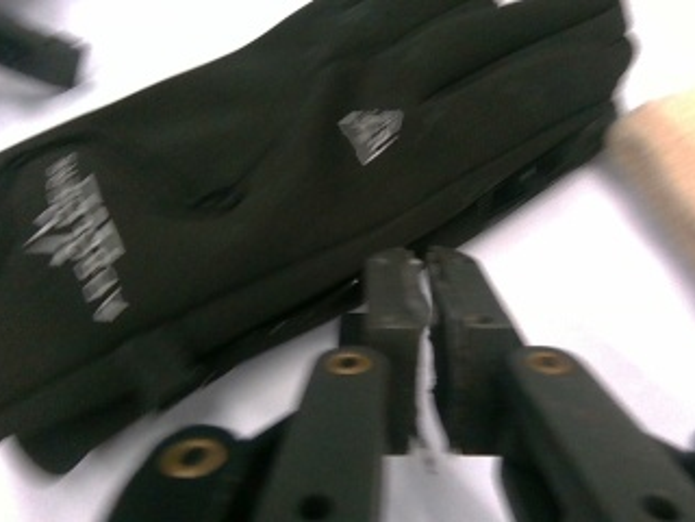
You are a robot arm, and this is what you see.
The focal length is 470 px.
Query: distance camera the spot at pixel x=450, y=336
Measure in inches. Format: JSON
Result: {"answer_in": 3.0}
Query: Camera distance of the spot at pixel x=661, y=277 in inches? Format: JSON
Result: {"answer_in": 4.9}
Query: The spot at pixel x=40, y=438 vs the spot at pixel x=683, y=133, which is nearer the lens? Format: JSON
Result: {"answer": "spot at pixel x=40, y=438"}
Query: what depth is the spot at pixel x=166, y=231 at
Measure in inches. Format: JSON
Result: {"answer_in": 4.0}
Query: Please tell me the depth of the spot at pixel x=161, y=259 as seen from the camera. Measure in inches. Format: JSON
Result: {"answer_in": 3.9}
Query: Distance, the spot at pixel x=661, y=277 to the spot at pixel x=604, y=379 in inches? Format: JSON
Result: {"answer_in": 1.4}
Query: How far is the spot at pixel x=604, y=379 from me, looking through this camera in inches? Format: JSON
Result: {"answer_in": 4.6}
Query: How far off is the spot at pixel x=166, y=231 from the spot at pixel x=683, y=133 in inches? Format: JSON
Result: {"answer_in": 5.3}
